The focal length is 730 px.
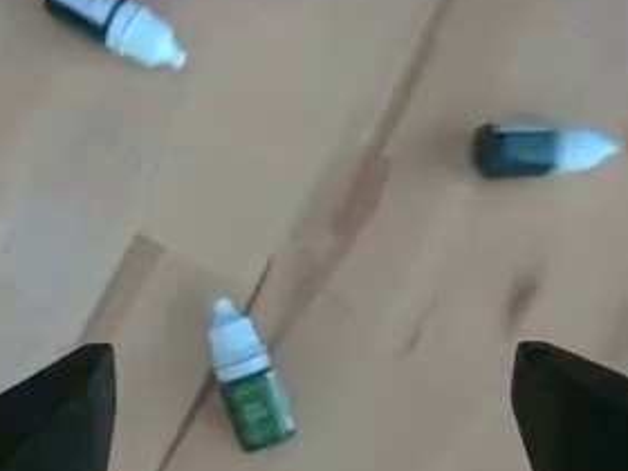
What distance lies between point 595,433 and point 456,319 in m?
0.17

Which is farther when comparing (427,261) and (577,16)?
(577,16)

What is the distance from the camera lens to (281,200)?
0.25 m

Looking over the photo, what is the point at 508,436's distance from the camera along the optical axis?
25.5 centimetres

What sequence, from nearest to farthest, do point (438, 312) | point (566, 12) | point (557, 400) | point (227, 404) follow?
point (557, 400)
point (227, 404)
point (438, 312)
point (566, 12)

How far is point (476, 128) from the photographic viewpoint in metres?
0.27

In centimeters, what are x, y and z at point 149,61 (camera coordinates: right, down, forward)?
(-5.5, -5.7, 24.0)

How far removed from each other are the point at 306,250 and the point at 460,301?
0.187ft

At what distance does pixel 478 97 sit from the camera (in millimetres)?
267

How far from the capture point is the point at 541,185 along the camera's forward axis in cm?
26.7

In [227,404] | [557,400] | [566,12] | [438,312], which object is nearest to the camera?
[557,400]

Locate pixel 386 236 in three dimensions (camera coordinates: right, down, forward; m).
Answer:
(0.025, 0.001, 0.256)

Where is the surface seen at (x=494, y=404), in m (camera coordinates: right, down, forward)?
(0.062, 0.059, 0.256)

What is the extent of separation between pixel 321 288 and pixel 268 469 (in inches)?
2.48

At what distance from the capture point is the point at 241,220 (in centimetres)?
24.7

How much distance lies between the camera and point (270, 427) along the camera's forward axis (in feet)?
0.74

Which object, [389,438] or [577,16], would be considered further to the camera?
[577,16]

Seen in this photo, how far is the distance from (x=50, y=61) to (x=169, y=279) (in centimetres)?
8.4

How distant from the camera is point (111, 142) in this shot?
0.24 meters

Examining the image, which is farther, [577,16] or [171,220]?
[577,16]

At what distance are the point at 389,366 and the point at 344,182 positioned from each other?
0.213 feet

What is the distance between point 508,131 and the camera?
0.25 metres

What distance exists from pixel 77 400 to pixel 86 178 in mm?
167
